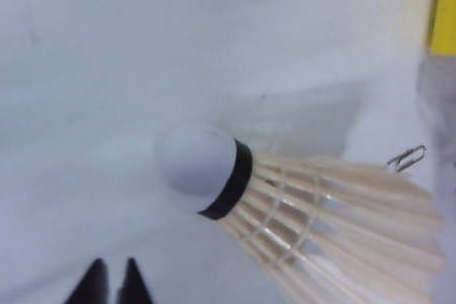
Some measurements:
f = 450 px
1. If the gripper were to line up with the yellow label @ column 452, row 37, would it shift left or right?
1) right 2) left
1) right
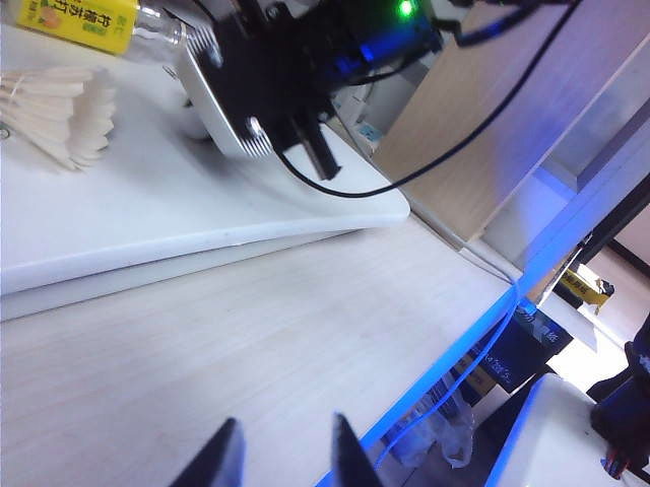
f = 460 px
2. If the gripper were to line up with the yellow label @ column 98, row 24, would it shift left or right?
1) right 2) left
2) left
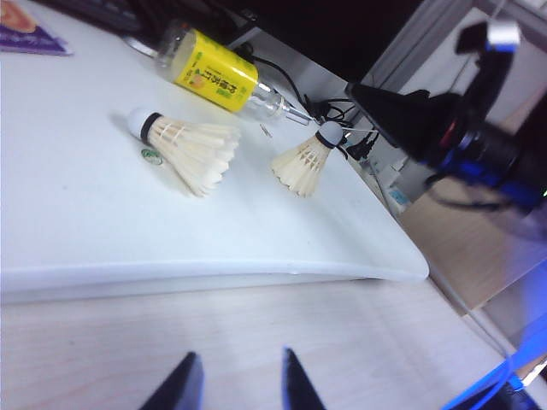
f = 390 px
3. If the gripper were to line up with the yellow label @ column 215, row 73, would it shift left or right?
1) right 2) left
2) left
